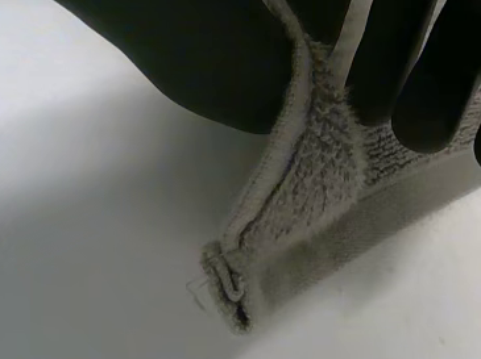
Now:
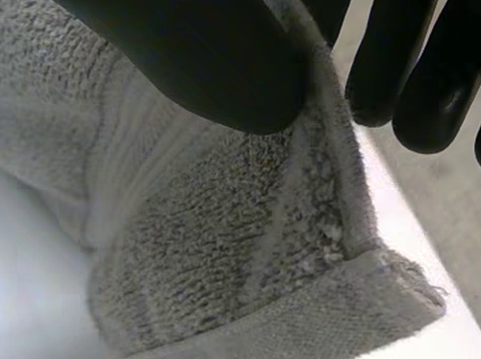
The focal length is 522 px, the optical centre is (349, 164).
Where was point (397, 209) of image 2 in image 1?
out of view
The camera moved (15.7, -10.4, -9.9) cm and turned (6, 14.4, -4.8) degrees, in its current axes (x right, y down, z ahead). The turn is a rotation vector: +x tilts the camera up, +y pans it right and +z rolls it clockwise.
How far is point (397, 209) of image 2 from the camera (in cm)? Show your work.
In image 1: out of view, so can't triangulate
Depth ≈ 76.5 cm
